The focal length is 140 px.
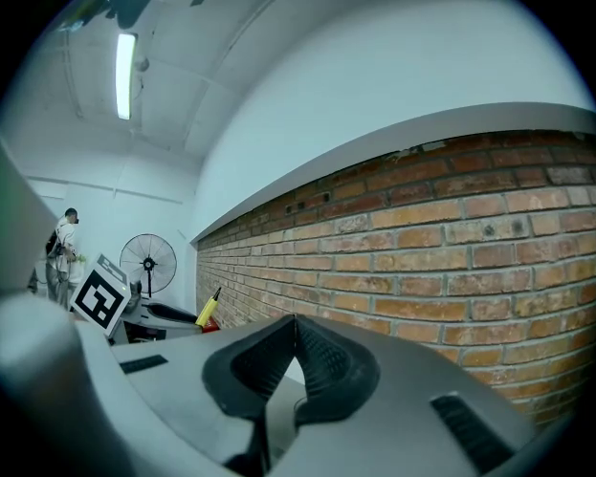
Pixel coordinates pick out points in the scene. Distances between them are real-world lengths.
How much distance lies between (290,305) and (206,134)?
2.717 meters

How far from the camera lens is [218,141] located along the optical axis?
1.519m

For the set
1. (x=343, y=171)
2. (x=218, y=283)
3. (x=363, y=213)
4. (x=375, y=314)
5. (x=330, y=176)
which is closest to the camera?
(x=375, y=314)

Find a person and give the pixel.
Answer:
(60,250)

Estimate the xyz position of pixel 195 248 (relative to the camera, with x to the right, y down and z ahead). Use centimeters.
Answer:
(-166.8, 15.6, 207.2)

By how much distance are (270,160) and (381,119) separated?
41.1 centimetres

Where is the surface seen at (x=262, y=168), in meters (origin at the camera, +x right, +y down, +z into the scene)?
(-0.147, -0.290, 0.556)

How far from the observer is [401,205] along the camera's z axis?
12.74 inches

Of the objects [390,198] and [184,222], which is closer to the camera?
[390,198]

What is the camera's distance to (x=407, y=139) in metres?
0.252

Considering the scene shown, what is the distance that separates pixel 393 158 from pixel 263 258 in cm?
66.9

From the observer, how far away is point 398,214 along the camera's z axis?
0.327 metres

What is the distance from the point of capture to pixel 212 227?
1.177 meters

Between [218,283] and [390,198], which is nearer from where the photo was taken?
[390,198]

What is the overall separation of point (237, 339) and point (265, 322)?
30mm

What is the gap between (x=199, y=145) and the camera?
2002 mm

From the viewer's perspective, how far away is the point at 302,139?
16.02 inches

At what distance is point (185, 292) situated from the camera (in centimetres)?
189.4
